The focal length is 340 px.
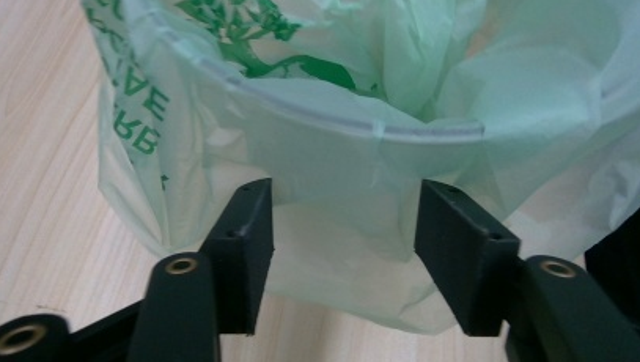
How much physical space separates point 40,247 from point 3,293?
0.03 metres

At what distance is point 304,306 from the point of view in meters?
0.21

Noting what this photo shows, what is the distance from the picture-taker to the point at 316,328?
0.20 meters

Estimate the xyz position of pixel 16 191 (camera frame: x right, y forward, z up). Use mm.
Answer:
(-209, 230, -7)

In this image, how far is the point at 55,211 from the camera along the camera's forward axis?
0.23 m

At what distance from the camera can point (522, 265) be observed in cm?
7.0

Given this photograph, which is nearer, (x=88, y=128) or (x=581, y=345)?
(x=581, y=345)

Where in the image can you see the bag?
(337, 112)

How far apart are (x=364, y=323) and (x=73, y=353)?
0.17m

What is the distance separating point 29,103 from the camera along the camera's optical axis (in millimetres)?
257

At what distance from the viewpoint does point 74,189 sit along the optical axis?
232 millimetres

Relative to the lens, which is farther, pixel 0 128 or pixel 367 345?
pixel 0 128

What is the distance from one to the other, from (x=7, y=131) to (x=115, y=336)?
0.906 feet

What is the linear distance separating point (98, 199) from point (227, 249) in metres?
0.21

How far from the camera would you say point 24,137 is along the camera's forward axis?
24.6cm

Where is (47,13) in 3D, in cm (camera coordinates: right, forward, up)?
(-23.4, 29.0, 14.4)

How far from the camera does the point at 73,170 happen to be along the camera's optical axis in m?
0.24

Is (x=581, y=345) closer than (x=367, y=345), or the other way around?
(x=581, y=345)
